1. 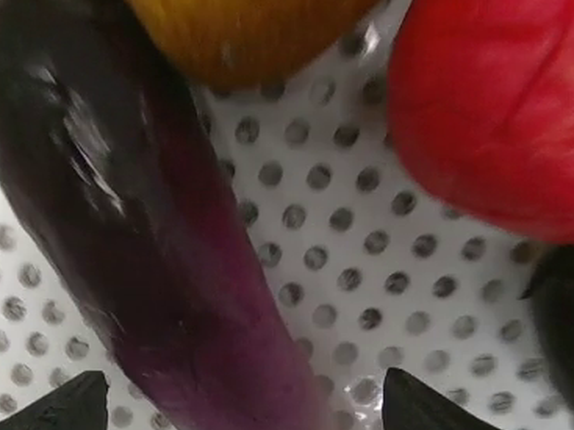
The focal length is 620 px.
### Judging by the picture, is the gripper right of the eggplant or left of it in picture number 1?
Right

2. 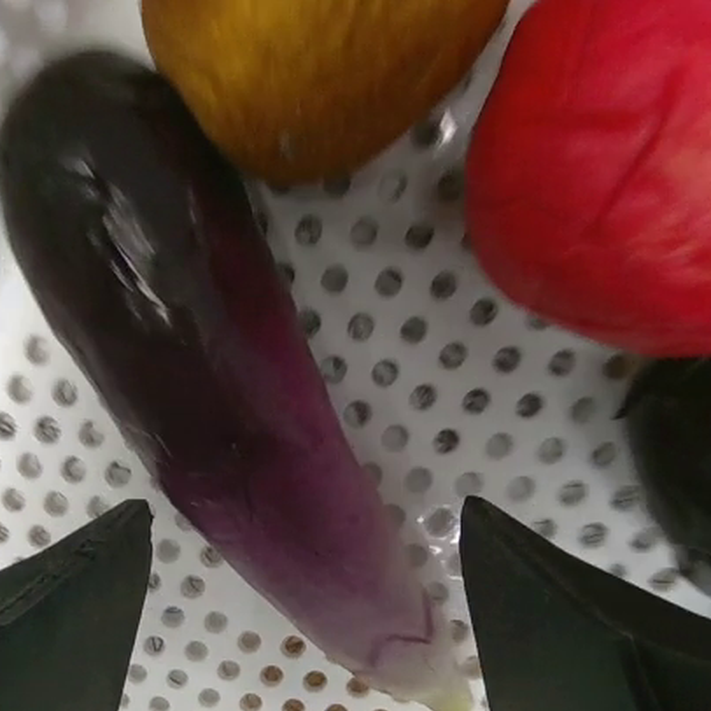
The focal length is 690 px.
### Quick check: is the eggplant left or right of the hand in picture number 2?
Left

